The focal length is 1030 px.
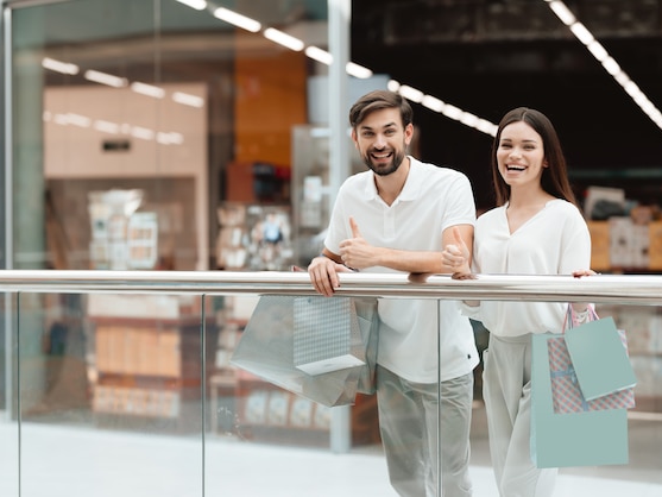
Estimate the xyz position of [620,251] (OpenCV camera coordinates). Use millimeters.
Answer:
(1928, 20, 6815)

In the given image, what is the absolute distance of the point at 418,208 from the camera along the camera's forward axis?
3.56 metres

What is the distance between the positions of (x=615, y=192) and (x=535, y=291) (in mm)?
3817

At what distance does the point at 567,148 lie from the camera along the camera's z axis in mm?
6960

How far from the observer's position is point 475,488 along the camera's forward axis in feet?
11.7

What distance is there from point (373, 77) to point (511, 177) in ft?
13.1

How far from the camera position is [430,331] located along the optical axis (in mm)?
3573

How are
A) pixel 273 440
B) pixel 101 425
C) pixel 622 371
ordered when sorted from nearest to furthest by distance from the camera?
pixel 622 371 < pixel 273 440 < pixel 101 425

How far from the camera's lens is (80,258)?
8.25m

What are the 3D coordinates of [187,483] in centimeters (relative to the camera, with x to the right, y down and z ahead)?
(-59, 96, 424)

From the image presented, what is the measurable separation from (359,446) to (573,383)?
0.98 metres

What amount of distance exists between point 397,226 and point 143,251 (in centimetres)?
468

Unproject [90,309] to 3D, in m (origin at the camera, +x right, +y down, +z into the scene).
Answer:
(-1.85, 0.47, 7.95)

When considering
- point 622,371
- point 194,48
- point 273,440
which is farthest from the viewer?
point 194,48

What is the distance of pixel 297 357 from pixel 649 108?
3824 millimetres

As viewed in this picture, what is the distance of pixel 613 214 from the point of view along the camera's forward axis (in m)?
6.84

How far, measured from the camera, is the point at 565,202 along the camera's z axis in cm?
336

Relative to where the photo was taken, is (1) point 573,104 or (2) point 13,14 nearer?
(1) point 573,104

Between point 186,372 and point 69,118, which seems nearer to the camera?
point 186,372

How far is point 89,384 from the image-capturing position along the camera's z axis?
726 cm

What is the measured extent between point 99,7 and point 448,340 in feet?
17.9

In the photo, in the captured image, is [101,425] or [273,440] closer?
[273,440]

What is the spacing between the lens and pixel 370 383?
3690 mm
